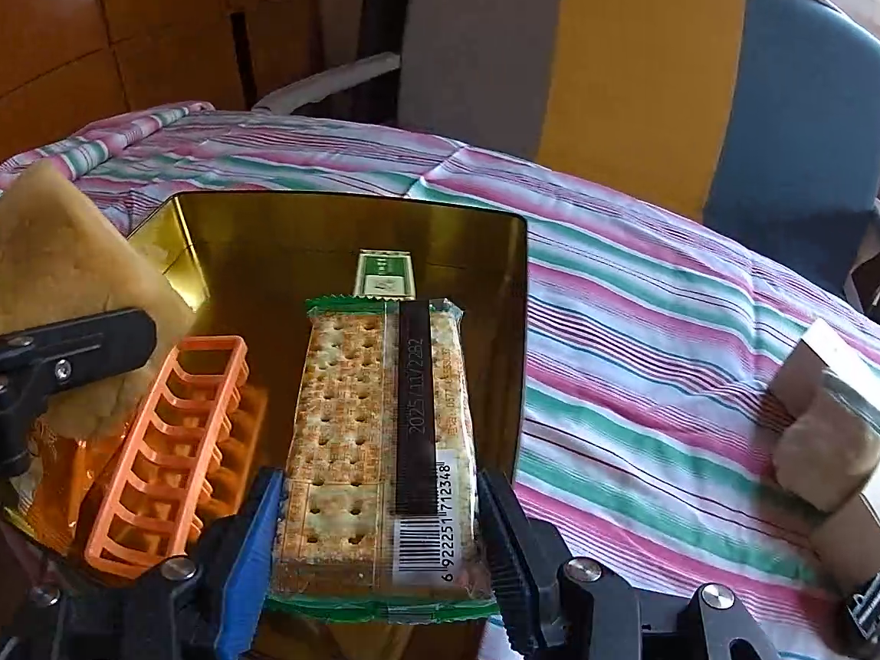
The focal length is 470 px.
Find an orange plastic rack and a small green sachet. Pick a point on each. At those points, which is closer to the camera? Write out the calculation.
Orange plastic rack: pixel (174, 452), depth ~ 21.5 cm
Small green sachet: pixel (385, 274), depth ~ 26.3 cm
Compare the depths: 21.5 < 26.3
Closer: orange plastic rack
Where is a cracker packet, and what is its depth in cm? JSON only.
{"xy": [381, 429], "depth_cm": 13.0}
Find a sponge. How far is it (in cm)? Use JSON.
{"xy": [51, 291], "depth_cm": 11.4}
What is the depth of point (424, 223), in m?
0.301
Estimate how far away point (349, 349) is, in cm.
15.5
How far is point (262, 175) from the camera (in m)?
0.459
